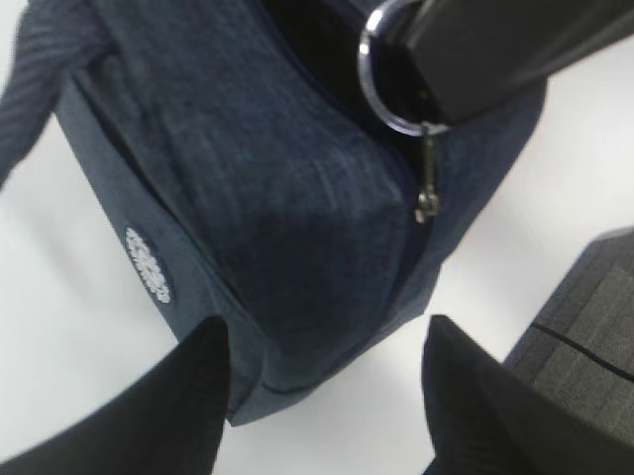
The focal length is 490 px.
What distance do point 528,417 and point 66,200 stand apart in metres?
0.304

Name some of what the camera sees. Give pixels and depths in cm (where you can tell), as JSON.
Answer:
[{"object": "white logo", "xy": [150, 265]}, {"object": "dark grey foam block", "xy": [594, 337], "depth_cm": 110.5}]

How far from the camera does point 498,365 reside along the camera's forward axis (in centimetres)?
9.1

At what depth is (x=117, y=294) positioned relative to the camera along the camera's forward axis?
28.8 cm

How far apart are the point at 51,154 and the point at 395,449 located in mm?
279

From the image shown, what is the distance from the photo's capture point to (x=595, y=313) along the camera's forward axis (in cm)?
113.1

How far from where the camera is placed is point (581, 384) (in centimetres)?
102.9

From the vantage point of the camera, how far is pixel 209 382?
100 mm

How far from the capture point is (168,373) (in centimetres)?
8.9

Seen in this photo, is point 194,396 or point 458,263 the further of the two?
point 458,263

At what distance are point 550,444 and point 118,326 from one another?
0.259 meters

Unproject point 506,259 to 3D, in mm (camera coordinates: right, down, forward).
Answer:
(124, 25, 321)

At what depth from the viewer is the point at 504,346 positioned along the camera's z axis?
298 mm

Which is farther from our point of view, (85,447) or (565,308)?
(565,308)

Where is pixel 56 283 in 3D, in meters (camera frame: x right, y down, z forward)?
(-0.152, 0.036, 0.287)

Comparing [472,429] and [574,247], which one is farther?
[574,247]

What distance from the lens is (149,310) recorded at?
28.6 cm

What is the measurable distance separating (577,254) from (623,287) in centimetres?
101.1
